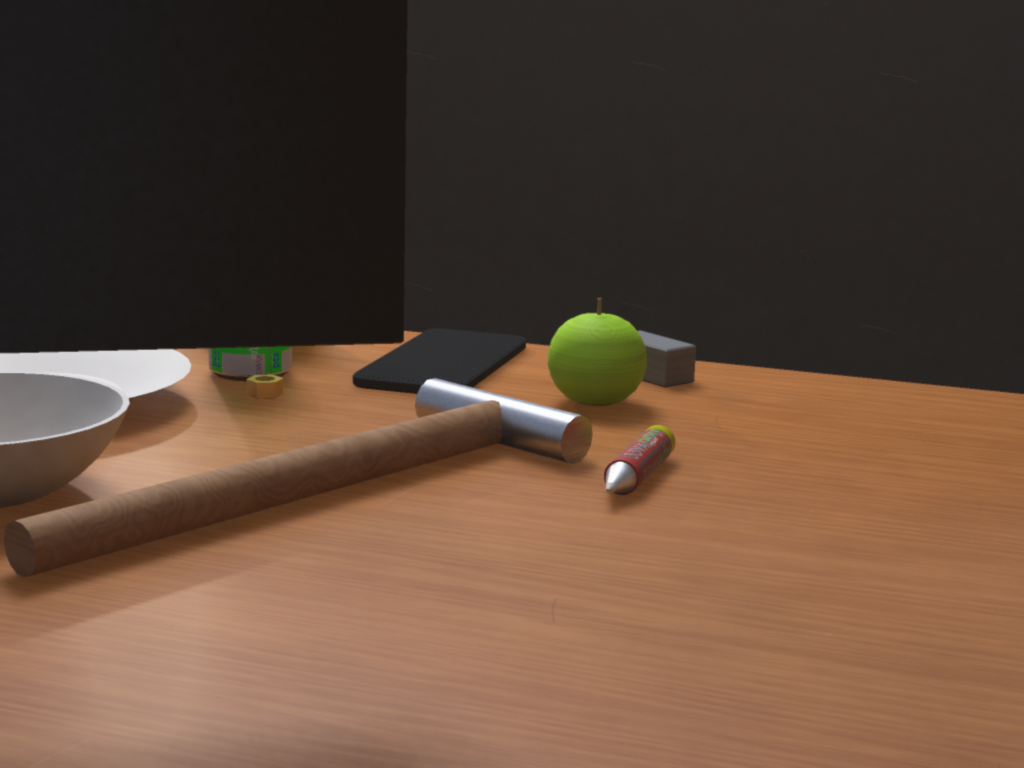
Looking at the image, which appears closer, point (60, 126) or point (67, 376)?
point (60, 126)

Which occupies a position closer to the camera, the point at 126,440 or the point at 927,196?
the point at 126,440

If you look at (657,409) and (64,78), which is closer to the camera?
(64,78)

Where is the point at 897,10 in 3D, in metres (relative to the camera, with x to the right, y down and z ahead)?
(0.307, -0.297, 1.333)

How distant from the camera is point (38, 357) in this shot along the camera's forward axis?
1.064 m

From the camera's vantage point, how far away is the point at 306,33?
0.611 m

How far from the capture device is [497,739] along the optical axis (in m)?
0.582

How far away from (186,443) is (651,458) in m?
0.257

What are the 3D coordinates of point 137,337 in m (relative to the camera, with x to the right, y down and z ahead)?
(-0.140, -0.017, 0.624)

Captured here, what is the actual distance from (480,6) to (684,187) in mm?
236

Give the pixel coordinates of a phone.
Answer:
[440,360]

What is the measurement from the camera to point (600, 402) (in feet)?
3.314

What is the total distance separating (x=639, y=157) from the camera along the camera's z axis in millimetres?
1429

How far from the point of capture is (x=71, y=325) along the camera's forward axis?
61.7 cm

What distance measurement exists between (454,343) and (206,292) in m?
0.524

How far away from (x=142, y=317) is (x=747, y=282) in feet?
2.855

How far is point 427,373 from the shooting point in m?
1.059

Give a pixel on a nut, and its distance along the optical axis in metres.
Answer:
(264, 386), 1.018 metres

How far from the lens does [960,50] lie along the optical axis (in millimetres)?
1324
